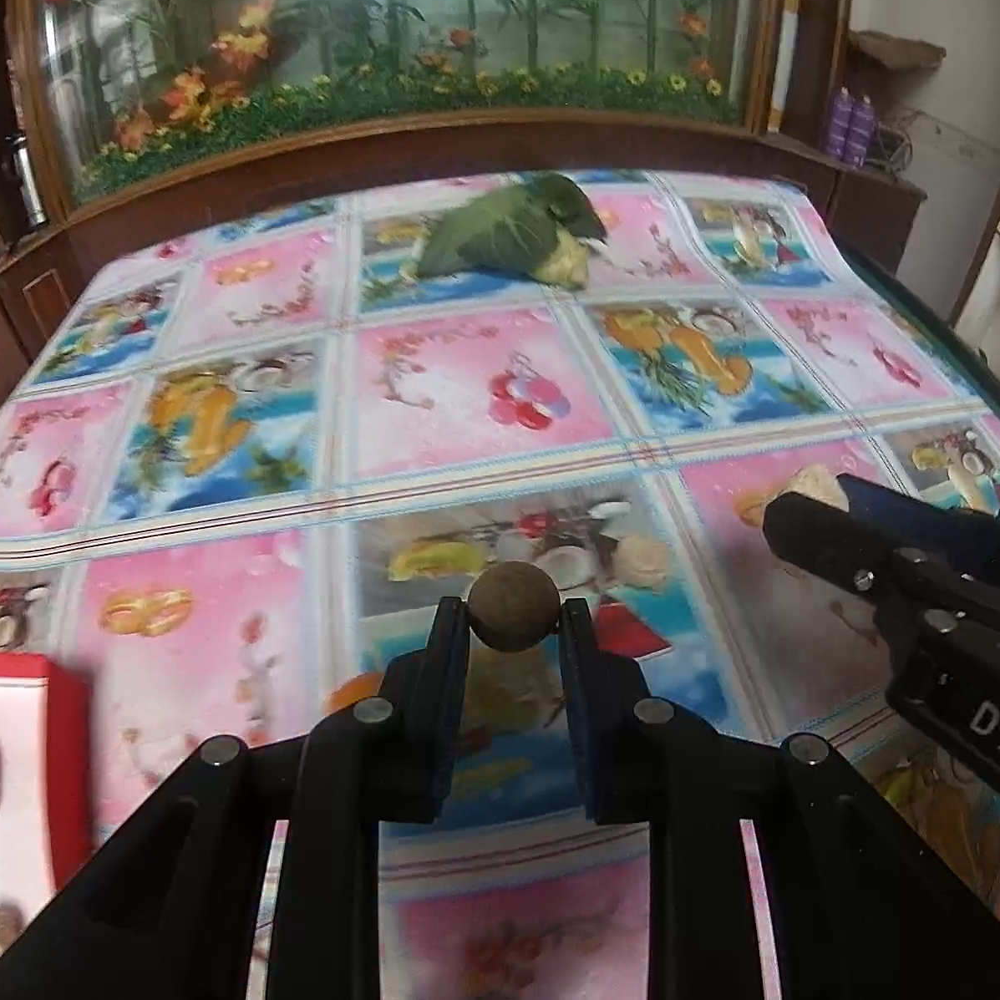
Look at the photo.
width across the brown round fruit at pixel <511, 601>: 0.8 inches
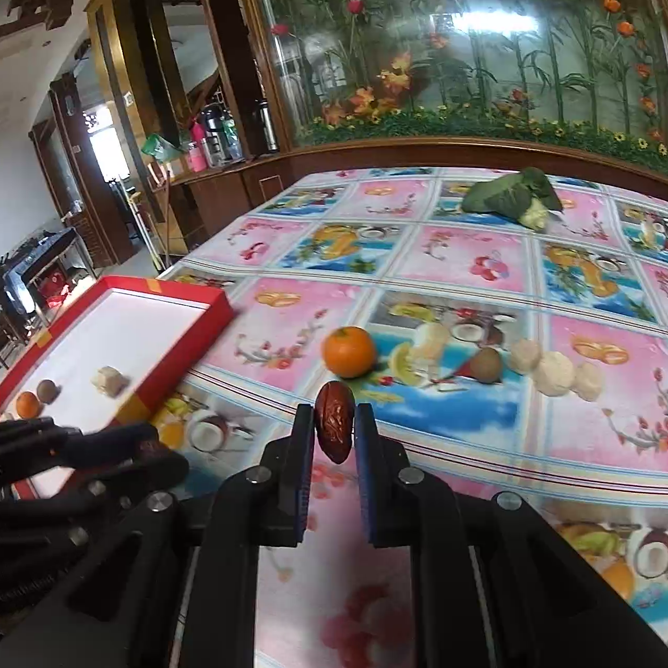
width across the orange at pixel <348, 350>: 1.3 inches
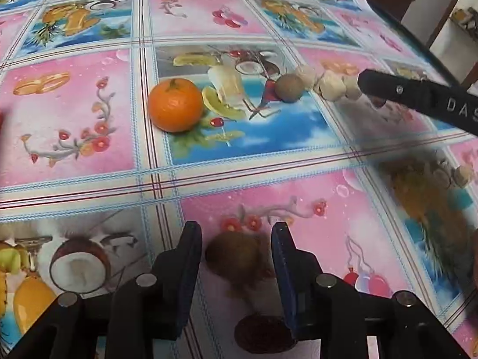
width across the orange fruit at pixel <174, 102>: 1.3 inches
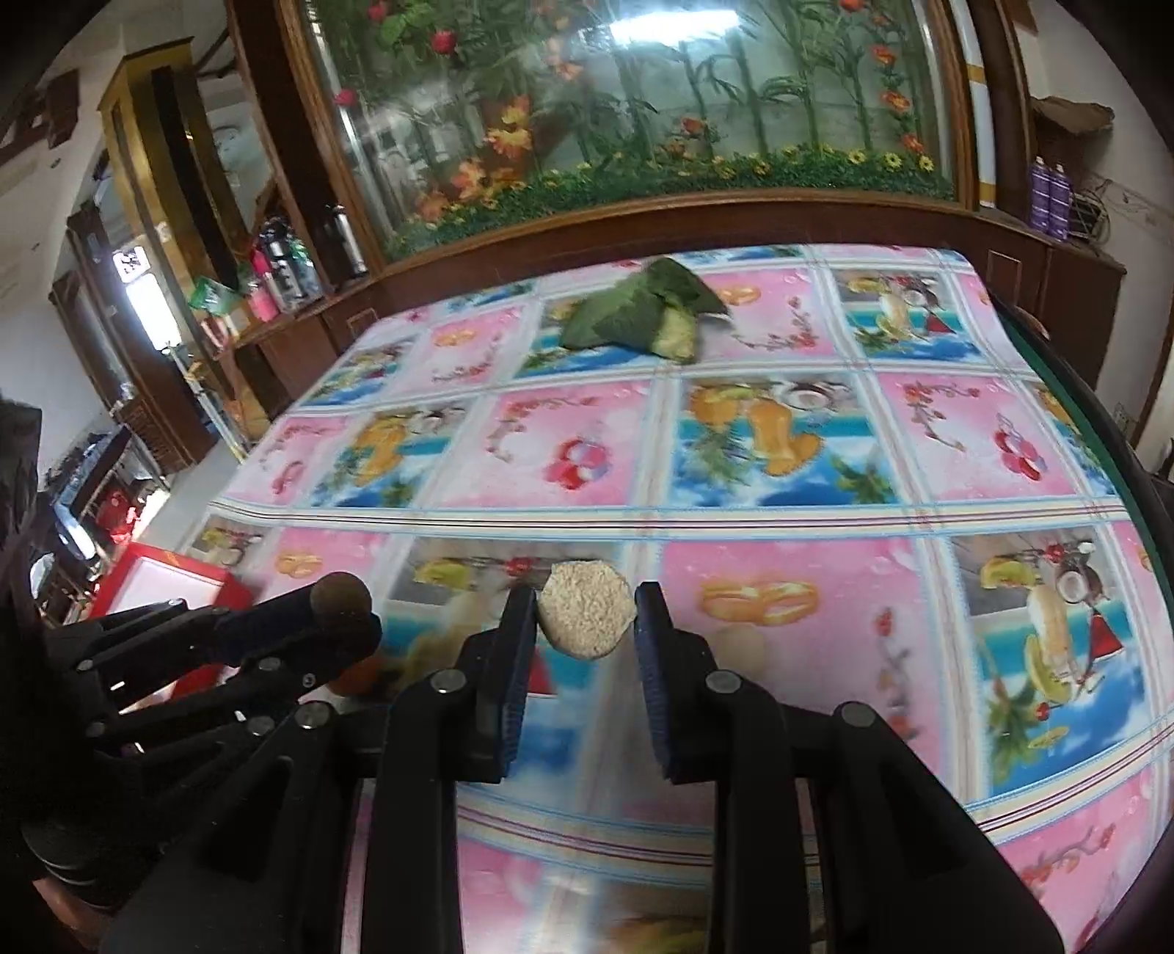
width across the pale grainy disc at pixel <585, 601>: 1.0 inches
